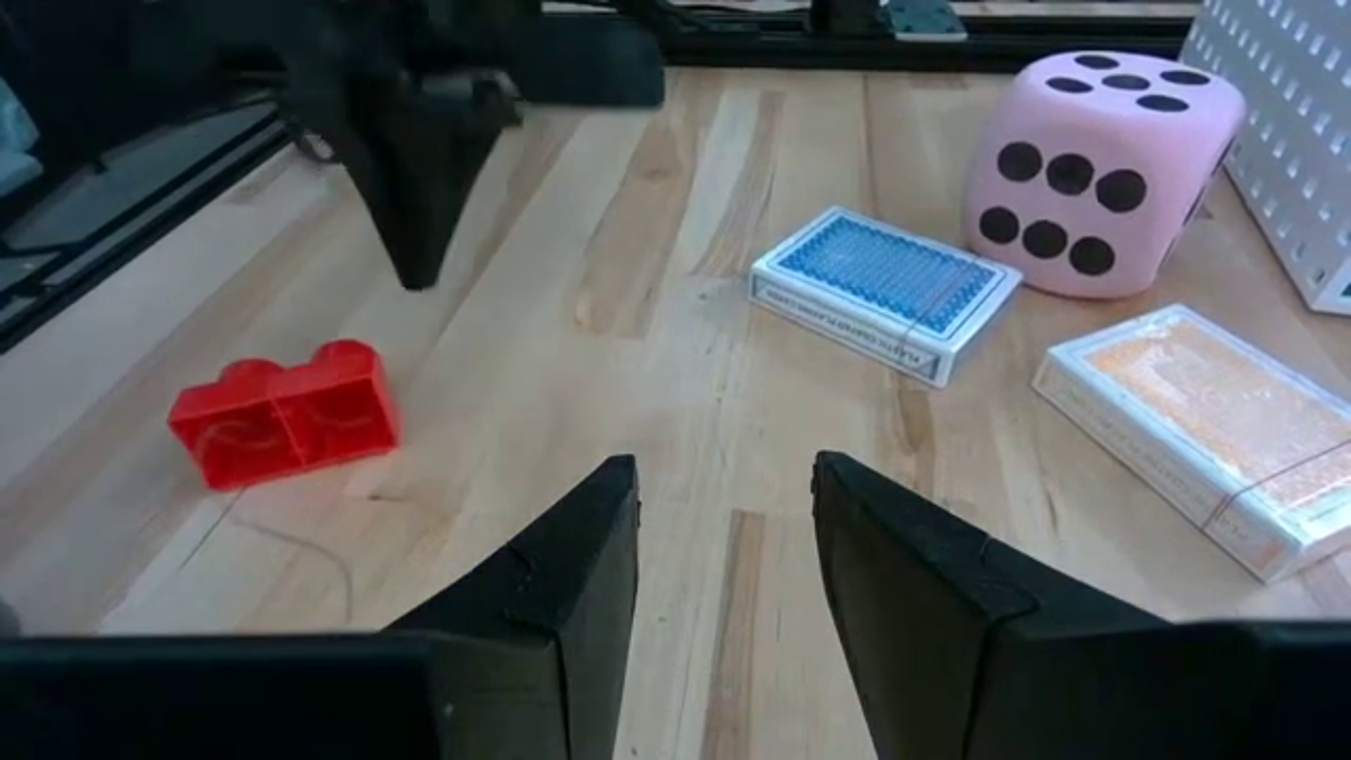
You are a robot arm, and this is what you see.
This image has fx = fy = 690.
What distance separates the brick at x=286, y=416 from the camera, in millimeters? Around 222 millimeters.
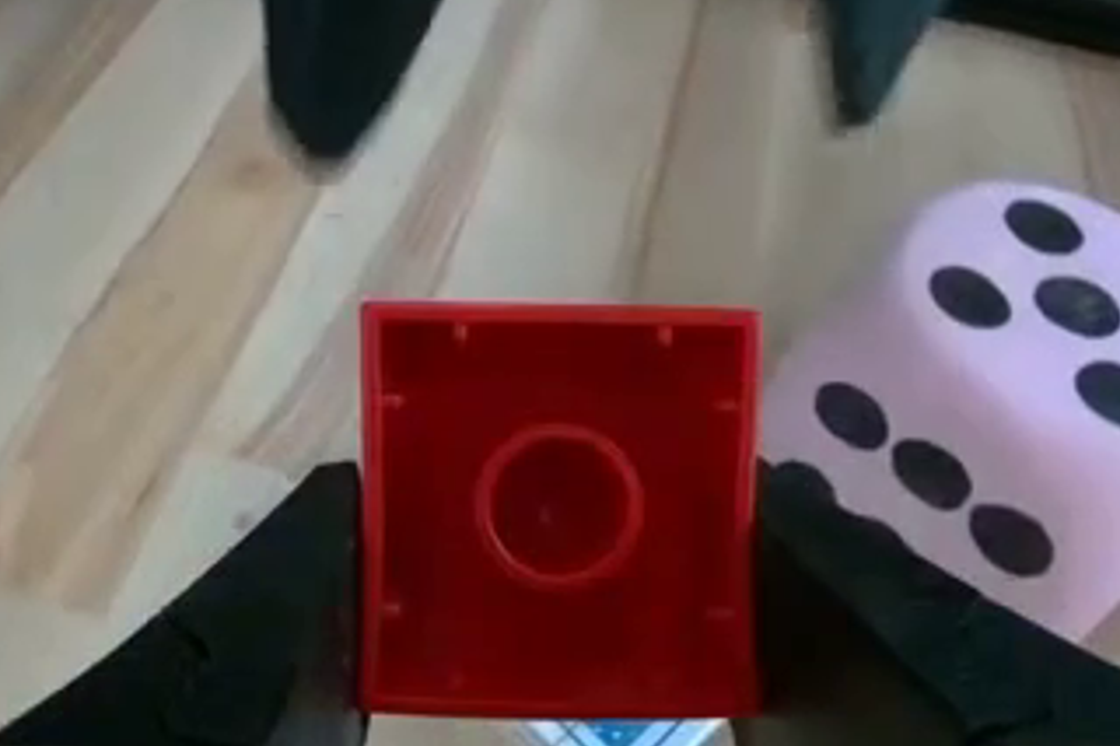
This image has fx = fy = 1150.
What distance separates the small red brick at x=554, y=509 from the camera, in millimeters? Around 93 millimeters.
